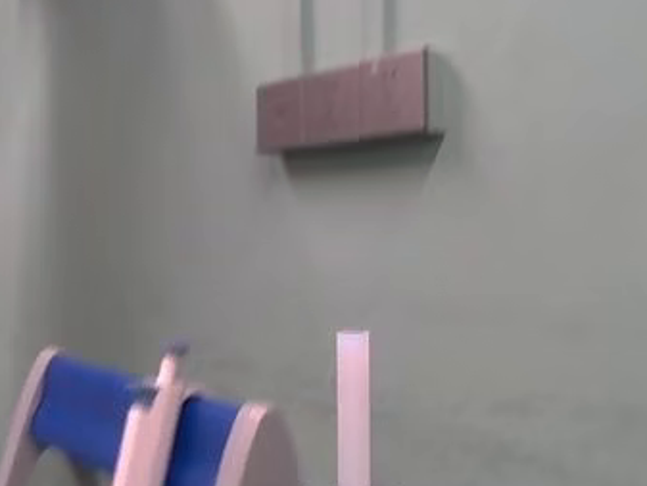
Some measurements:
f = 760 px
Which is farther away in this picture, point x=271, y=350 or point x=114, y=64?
Point x=114, y=64
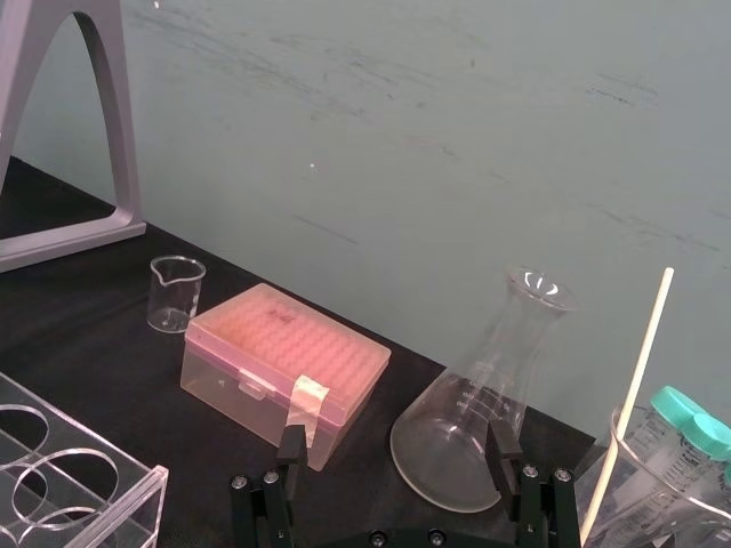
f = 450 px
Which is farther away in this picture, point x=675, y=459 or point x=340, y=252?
Point x=340, y=252
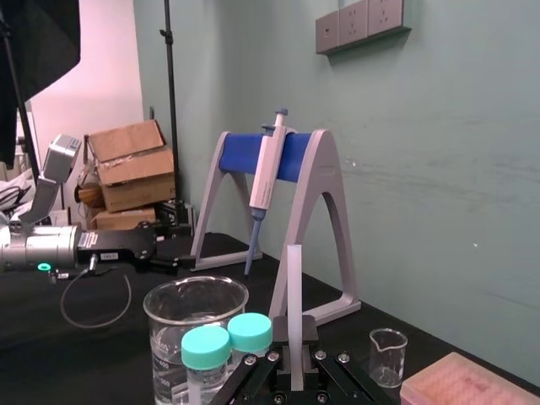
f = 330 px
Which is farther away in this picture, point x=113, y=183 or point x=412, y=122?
Point x=113, y=183
